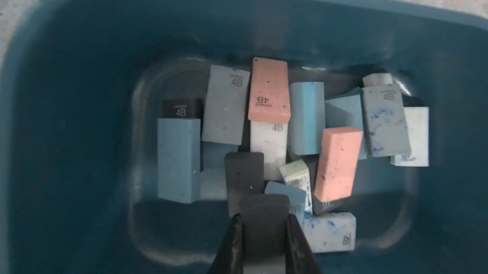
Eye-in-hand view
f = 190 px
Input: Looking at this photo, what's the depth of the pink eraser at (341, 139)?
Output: About 11.4 centimetres
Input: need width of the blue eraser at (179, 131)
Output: About 2.4 centimetres
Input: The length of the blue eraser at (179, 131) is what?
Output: About 4.5 centimetres
